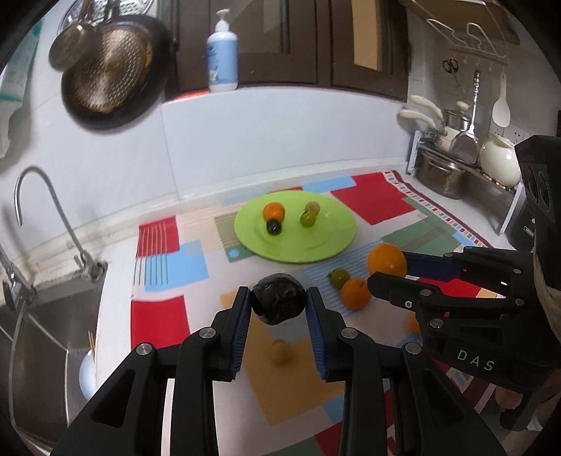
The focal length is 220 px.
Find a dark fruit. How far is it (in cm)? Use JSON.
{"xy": [279, 296], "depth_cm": 10.7}
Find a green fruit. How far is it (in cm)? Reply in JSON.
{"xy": [337, 276], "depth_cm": 27.8}
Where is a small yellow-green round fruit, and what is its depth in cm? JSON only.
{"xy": [281, 353], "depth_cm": 19.9}
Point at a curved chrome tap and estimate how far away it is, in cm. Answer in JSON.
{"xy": [94, 269], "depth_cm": 30.7}
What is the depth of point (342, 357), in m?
0.069
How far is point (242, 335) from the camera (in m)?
0.088
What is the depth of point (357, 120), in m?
0.476
